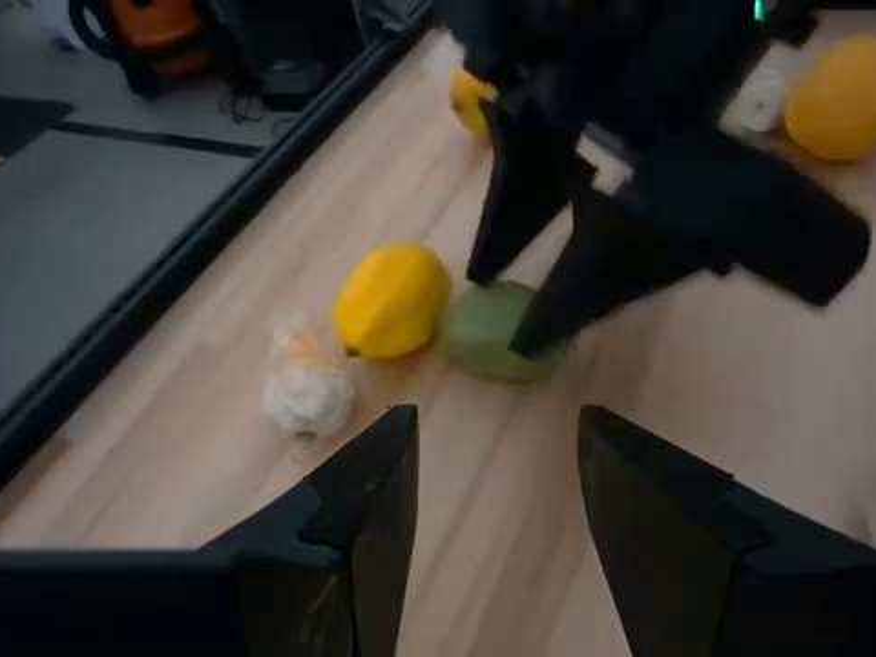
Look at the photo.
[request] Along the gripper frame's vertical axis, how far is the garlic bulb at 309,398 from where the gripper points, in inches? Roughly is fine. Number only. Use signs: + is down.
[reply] 2
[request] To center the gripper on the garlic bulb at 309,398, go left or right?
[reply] left
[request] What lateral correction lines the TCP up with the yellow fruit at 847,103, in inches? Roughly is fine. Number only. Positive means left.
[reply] -8
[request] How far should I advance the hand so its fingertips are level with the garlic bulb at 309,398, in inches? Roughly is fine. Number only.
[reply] 5
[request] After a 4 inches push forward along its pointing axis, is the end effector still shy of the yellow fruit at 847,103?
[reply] yes
